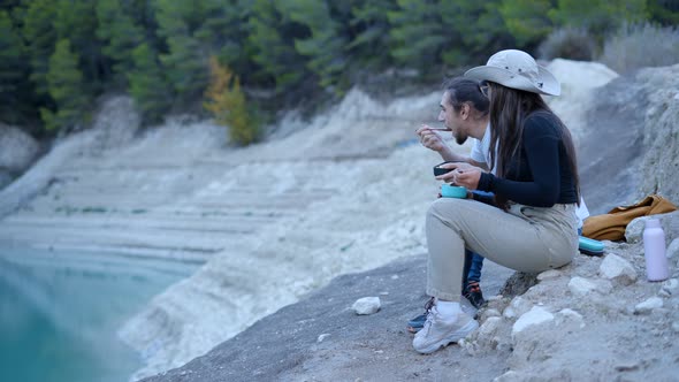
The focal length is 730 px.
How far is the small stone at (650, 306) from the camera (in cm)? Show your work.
Endpoints: (634, 309), (663, 300)
Actual size ≈ 15.2 cm
Apparent size = √((663 − 634)² + (309 − 300)²) = 30 px
Distance = focal length × actual size / apparent size = 730 × 15.2 / 30 = 369.9 cm
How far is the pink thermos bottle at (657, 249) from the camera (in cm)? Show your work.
Endpoints: (651, 217), (658, 281)
Actual size ≈ 34.2 cm
Apparent size = √((658 − 651)² + (281 − 217)²) = 64 px
Distance = focal length × actual size / apparent size = 730 × 34.2 / 64 = 390.1 cm
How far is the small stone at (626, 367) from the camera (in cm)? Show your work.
Endpoints: (615, 368), (639, 365)
Actual size ≈ 10.5 cm
Apparent size = √((639 − 615)² + (368 − 365)²) = 24 px
Distance = focal length × actual size / apparent size = 730 × 10.5 / 24 = 319.4 cm
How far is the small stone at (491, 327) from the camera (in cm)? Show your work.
Endpoints: (497, 316), (480, 338)
Actual size ≈ 15.7 cm
Apparent size = √((497 − 480)² + (338 − 316)²) = 28 px
Distance = focal length × actual size / apparent size = 730 × 15.7 / 28 = 409.3 cm
